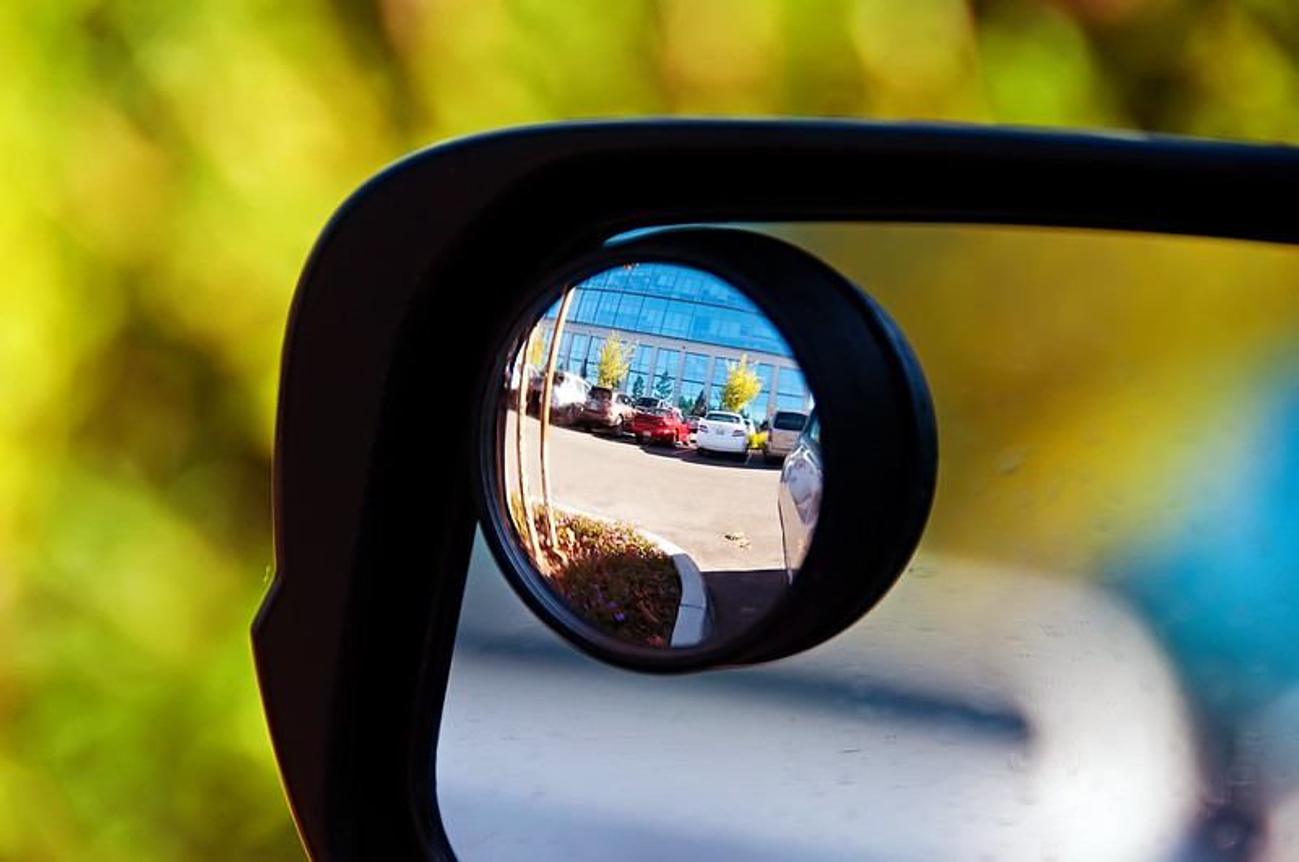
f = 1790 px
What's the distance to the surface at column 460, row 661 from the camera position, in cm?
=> ~26.5 centimetres
